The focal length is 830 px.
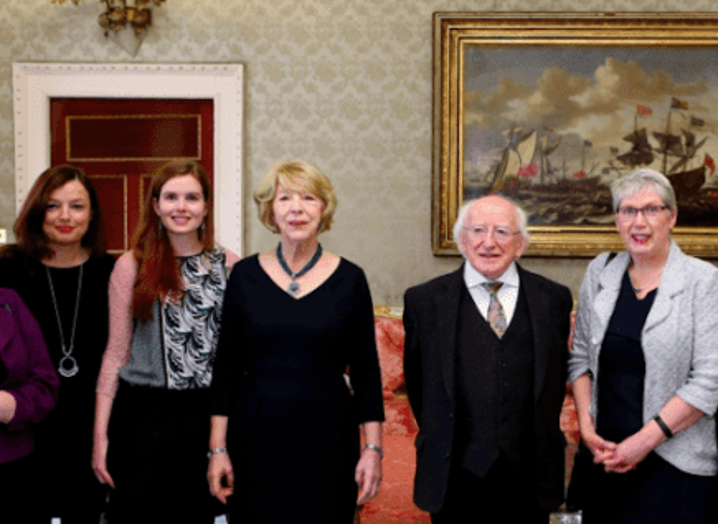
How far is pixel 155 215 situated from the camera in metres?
2.49

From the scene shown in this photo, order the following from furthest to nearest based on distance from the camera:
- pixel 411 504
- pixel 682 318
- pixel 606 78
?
pixel 606 78, pixel 411 504, pixel 682 318

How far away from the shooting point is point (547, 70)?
5.34 m

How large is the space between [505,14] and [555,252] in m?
1.55

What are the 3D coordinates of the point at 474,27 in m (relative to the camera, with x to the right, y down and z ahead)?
(0.75, -1.50, 5.37)

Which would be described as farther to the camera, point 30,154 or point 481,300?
point 30,154

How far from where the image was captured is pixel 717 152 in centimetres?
519

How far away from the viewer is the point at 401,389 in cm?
426

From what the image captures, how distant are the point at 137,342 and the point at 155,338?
0.06 metres

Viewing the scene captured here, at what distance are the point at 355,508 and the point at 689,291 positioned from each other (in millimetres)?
1120

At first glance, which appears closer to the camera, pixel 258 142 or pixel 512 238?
pixel 512 238

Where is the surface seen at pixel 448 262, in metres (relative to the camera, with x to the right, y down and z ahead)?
(0.60, 0.00, 5.54)

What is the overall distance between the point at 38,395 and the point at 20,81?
4.04 m

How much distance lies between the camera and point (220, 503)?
7.96ft

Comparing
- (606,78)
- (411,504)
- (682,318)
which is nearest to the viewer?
(682,318)

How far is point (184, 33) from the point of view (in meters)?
5.64

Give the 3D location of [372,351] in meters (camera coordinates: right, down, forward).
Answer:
(0.04, 0.26, 2.38)

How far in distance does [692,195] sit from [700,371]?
3475 mm

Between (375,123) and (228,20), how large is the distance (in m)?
1.16

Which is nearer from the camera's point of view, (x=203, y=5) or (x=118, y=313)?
(x=118, y=313)

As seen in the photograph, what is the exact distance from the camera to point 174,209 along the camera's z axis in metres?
2.43

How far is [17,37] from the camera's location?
5774 mm

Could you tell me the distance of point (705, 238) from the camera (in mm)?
5187
